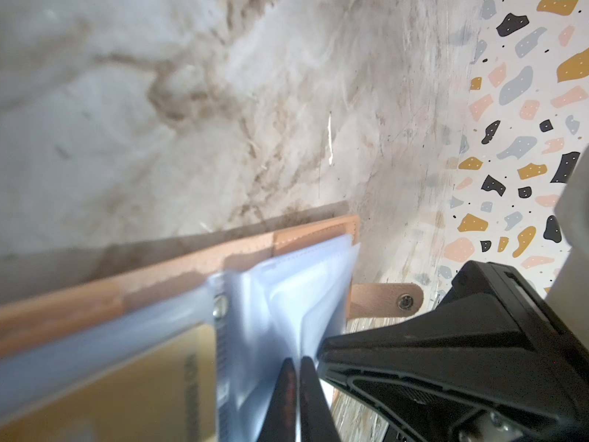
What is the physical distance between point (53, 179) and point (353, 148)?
11.1cm

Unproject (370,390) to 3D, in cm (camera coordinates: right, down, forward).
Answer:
(3.4, 7.1, 10.8)

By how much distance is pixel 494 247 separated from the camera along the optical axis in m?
0.534

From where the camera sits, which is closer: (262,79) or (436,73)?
(262,79)

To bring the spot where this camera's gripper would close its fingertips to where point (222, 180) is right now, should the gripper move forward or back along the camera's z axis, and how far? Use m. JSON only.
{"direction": "back", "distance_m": 0.025}

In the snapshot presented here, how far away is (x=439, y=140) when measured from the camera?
0.299 m

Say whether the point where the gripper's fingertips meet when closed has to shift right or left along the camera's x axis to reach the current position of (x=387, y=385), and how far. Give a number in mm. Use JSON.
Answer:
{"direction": "right", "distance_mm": 43}

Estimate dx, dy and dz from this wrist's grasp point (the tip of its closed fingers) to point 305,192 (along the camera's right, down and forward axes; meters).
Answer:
(0.004, -0.065, 0.006)

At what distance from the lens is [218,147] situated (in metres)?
0.065

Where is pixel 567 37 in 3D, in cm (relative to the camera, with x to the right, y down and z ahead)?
(45.8, -28.8, 42.8)

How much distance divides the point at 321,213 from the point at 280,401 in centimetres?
6.7

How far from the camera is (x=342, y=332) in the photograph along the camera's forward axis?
122 millimetres

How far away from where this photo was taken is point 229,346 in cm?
7.1

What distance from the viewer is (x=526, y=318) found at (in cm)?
10.3

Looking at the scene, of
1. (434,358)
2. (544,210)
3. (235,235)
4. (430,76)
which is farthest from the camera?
(544,210)

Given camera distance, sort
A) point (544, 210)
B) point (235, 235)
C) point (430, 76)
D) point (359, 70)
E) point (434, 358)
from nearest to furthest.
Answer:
point (235, 235)
point (434, 358)
point (359, 70)
point (430, 76)
point (544, 210)

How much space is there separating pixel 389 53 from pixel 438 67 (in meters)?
0.135

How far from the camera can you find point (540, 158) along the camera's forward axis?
1.546 ft

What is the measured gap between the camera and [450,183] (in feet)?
1.476

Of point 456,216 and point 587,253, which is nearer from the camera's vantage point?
point 587,253

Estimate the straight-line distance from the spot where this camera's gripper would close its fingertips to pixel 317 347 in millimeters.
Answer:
16

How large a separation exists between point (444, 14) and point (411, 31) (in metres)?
0.097

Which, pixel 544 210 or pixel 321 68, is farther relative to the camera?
pixel 544 210

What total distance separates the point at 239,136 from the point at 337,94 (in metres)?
0.056

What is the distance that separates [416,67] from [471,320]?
167mm

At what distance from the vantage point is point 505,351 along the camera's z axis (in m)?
0.091

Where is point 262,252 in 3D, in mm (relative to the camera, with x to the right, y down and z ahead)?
(-10, 10, 79)
